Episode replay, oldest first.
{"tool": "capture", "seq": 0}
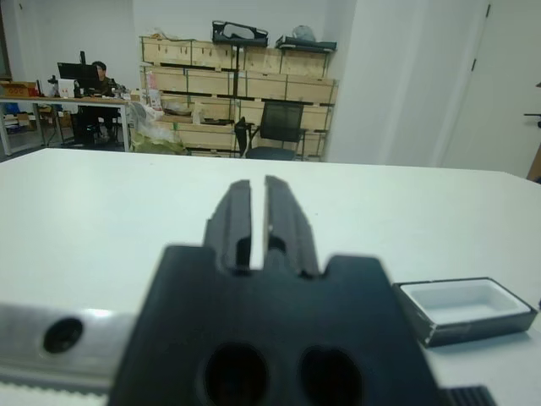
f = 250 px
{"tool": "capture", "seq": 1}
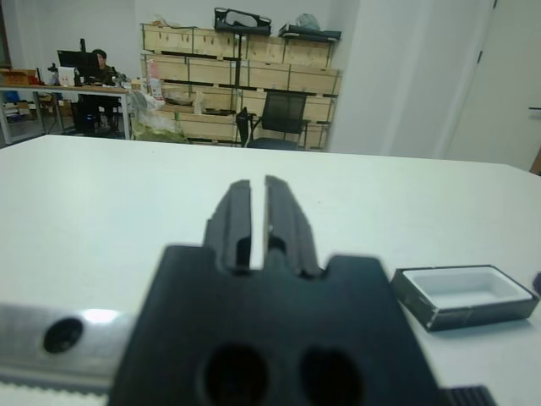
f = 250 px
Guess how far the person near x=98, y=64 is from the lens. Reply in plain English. About 3.16 metres.
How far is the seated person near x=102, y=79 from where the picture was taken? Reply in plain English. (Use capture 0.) Roughly 3.33 metres from the viewpoint.
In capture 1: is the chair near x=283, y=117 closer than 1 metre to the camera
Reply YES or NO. NO
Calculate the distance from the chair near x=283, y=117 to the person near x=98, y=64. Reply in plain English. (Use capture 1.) That's roughly 2.51 metres.
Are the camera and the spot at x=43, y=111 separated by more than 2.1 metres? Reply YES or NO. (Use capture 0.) YES
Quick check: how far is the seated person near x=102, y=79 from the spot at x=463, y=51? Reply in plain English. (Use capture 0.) roughly 4.30 metres
